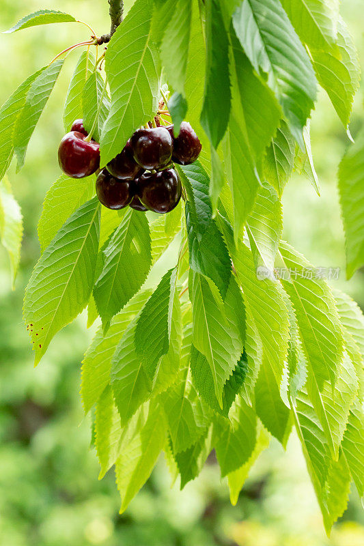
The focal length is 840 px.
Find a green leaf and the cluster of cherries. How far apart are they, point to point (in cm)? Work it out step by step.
Green leaf: pixel (261, 304), depth ≈ 44.2 cm
Cluster of cherries: pixel (133, 166), depth ≈ 46.3 cm
Gap in the image plane ≈ 10.2 cm
Depth gap = 46.3 − 44.2 = 2.1 cm
Total distance = √(gap in the image plane² + depth gap²) = √(10.2² + 2.1²) = 10.4 cm
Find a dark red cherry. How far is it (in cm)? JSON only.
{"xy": [78, 155], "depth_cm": 46.7}
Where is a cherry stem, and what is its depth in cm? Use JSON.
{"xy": [98, 113], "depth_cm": 47.5}
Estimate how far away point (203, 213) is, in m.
0.44
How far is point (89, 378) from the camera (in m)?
0.52
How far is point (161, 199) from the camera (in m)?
0.46
